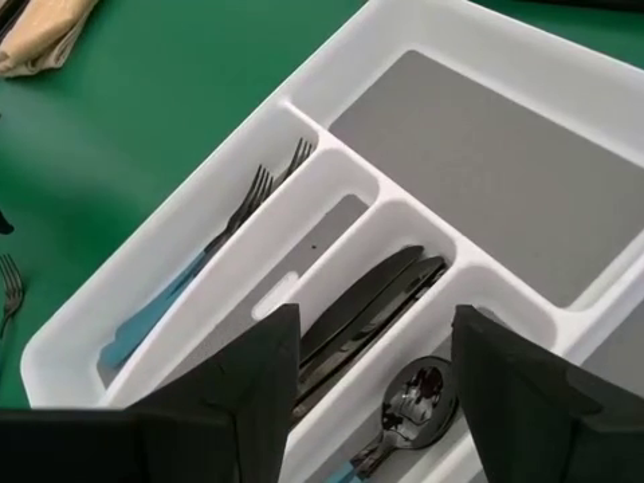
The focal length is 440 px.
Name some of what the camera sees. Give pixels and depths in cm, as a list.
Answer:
- spoon (420, 395): 21.9 cm

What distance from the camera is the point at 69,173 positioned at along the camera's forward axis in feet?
1.48

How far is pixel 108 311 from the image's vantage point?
32.5 cm

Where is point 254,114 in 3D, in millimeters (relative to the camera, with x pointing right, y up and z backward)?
(-47, 89, -307)

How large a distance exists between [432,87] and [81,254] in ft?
1.09

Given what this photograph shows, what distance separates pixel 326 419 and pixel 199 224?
0.17 meters

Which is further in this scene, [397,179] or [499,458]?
[397,179]

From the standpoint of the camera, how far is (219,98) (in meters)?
0.41

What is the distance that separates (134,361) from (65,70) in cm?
42.6

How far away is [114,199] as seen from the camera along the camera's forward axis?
0.41m

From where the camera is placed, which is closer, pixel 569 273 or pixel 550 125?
pixel 569 273

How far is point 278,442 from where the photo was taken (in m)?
0.08

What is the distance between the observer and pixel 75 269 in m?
0.39

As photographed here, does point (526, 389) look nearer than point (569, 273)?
Yes

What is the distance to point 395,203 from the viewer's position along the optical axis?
0.815ft

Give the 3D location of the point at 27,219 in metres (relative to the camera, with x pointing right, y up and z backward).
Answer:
(-0.301, 0.023, -0.449)

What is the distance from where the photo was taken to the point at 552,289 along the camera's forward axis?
235 millimetres

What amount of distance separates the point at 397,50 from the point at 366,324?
21.5 cm
